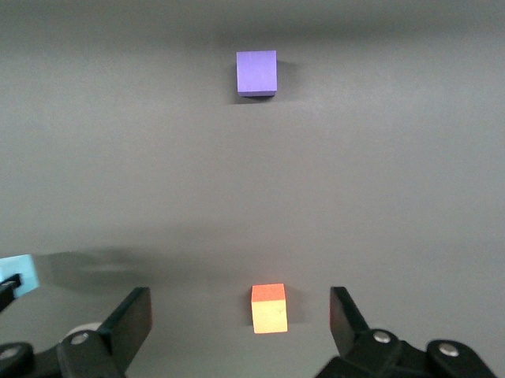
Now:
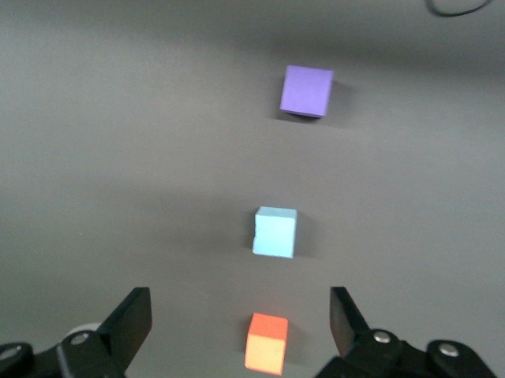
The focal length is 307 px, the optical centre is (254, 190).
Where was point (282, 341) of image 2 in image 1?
[283, 300]
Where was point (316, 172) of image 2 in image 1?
[280, 144]
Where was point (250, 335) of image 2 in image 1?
[253, 303]
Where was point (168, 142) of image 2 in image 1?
[140, 145]
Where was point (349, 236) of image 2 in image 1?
[321, 195]
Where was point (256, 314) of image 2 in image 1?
[254, 287]
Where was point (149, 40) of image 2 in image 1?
[102, 53]
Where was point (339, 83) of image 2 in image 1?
[282, 61]
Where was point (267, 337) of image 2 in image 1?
[269, 300]
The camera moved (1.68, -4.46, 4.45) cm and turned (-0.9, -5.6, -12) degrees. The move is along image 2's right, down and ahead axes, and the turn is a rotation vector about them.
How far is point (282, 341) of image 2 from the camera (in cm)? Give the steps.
In image 1: (283, 300)
Lens distortion: small
Corrected for the turn = (283, 300) rotated by (0.9, 5.6, 12) degrees = (290, 302)
Shift in y = 302 − 341 = -39 px
Pixels from centre = 302 − 190 = 112 px
Depth = (focal length × move down − pixels from centre × move ahead) ÷ shift = (307 × (-4.46) − 112 × 4.45) ÷ (-39) = (-1369.22 − 498.4) ÷ (-39) = -1867.62 ÷ (-39) = 47.9 cm
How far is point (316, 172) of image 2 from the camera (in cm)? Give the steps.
In image 1: (280, 144)
Lens distortion: small
Corrected for the turn = (280, 144) rotated by (0.9, 5.6, 12) degrees = (320, 148)
Shift in y = 148 − 172 = -24 px
Pixels from centre = 148 − 190 = -42 px
Depth = (focal length × move down − pixels from centre × move ahead) ÷ shift = (307 × (-4.46) − (-42) × 4.45) ÷ (-24) = (-1369.22 − (-186.9)) ÷ (-24) = -1182.32 ÷ (-24) = 49.3 cm
